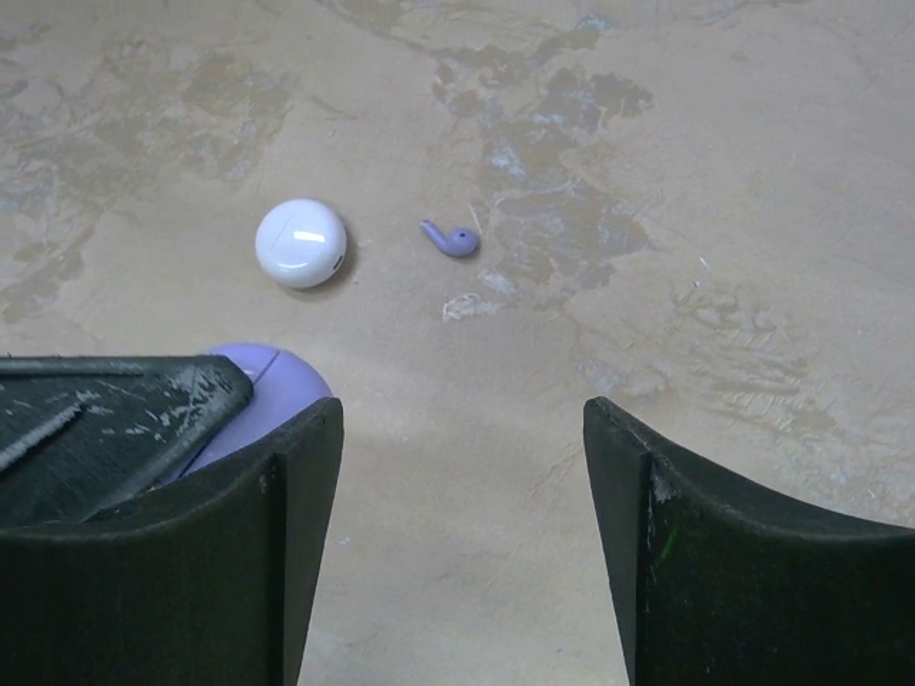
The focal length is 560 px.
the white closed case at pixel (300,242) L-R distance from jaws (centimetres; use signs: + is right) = -9
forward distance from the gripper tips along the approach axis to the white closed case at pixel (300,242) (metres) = 0.15
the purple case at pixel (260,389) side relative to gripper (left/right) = left
